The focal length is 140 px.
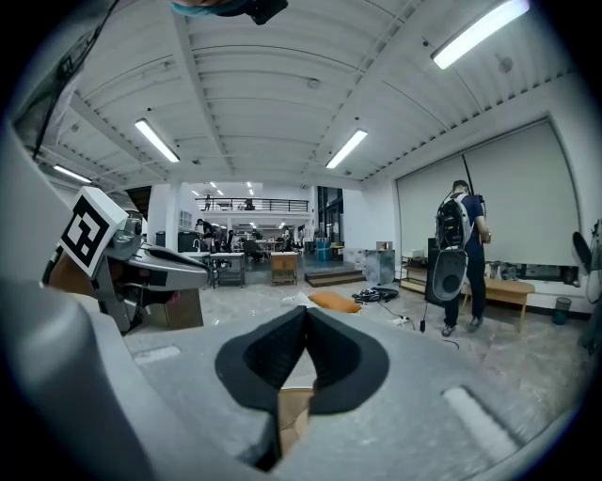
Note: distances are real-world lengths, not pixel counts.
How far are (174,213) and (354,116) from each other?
14.618ft

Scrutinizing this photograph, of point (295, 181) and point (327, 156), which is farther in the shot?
point (295, 181)

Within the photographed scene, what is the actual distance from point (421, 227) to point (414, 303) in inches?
69.34

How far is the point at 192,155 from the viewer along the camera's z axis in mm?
2404

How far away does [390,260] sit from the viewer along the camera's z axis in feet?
10.28

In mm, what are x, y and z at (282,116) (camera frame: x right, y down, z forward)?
(-341, -1879, 1805)

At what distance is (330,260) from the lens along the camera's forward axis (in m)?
5.53

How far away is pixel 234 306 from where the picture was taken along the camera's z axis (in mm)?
2136

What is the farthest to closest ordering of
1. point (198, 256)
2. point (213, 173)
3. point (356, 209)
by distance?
point (356, 209)
point (213, 173)
point (198, 256)

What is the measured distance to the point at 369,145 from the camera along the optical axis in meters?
2.46

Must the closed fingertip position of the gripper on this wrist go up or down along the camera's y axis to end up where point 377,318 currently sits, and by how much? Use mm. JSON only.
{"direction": "down", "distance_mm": 1060}

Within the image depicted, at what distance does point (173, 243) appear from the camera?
2.92 meters

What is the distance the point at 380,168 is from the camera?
3381 mm

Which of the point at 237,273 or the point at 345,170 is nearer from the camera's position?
the point at 345,170

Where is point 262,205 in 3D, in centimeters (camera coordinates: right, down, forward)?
(-202.6, -156.9, 665.8)

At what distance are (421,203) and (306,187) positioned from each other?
202.84 inches

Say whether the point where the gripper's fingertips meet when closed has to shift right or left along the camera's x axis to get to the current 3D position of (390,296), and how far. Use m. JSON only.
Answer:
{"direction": "right", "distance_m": 1.543}

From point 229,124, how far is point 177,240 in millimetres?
3180

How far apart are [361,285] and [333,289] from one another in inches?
30.65

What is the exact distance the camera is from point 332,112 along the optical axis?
1715 millimetres

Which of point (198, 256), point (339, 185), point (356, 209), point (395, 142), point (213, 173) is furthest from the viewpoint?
point (356, 209)

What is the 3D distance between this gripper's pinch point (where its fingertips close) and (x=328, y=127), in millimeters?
2772

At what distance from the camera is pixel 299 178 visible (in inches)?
150.82

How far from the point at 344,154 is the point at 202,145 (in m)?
2.79

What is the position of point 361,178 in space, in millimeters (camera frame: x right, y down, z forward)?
(1767, -1844, 4036)

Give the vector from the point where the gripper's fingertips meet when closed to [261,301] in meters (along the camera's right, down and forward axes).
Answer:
(-0.804, 1.138, 2.348)

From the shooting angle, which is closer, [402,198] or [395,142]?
[395,142]
